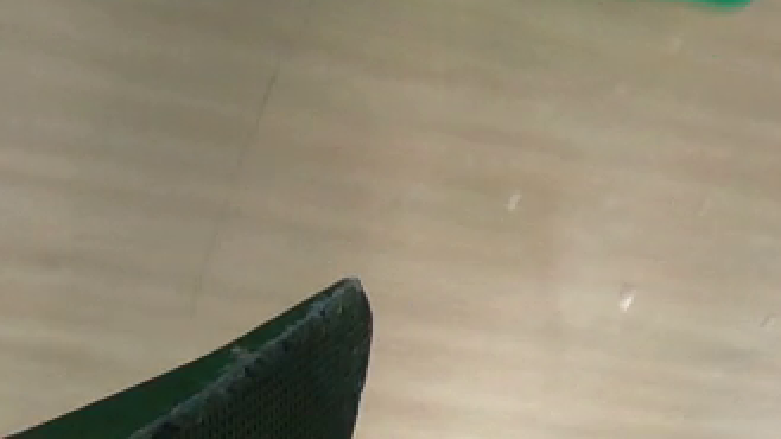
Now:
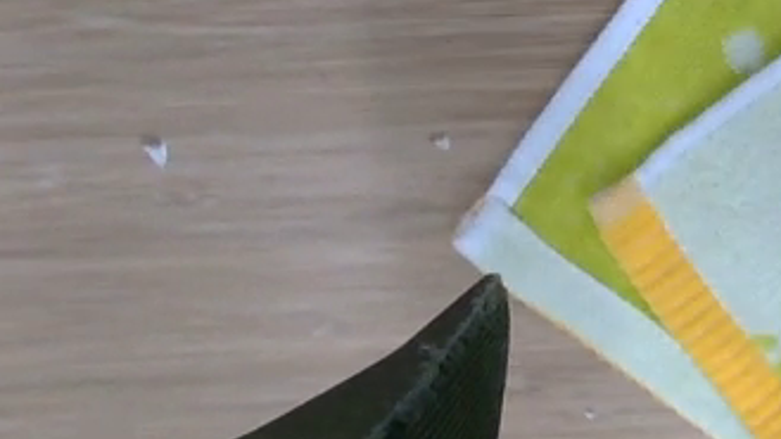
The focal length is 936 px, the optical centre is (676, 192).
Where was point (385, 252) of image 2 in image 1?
[725, 370]
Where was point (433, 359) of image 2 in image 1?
on the gripper
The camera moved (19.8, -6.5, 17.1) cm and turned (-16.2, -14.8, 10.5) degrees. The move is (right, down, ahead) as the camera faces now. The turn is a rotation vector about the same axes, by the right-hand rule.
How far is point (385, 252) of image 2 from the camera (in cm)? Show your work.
In image 1: (725, 370)
Lens distortion: small
With the camera's turn undone = (725, 370) rotated by (16.2, 14.8, -10.5) degrees = (983, 70)
Parallax in x = 983 - 385 = 598 px
Pixels from centre = 983 - 676 = 307 px
Depth = (focal length * move right - pixels from centre * move ahead) / parallax = (936 * 19.8 - 307 * 17.1) / 598 = (18532.8 - 5249.7) / 598 = 13283.1 / 598 = 22.2 cm
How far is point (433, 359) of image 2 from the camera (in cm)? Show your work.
In image 1: it moves with the camera, so can't triangulate
Depth ≈ 10.9 cm
